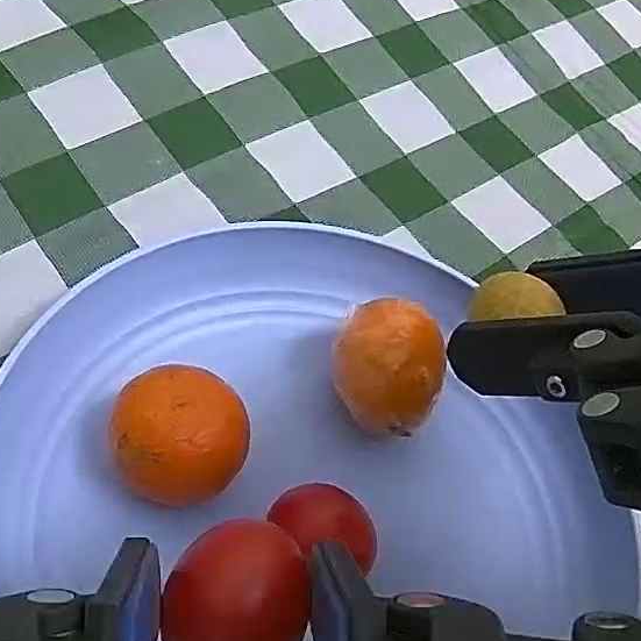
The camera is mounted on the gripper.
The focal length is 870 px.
Carrying the plate at column 491, row 506 to the red fruit at column 233, row 611 means a horizontal move to the left in the frame.
Horizontal move in the image needed to bring the plate at column 491, row 506 to the orange at column 180, row 421: left.
depth from camera, the orange at column 180, row 421 vs the red fruit at column 233, row 611: farther
Considering only the image's vertical axis, the way the red fruit at column 233, row 611 lies from the orange at column 180, row 421 is down.
Pushing the red fruit at column 233, row 611 to the plate at column 491, row 506 moves it, in depth from the camera, farther
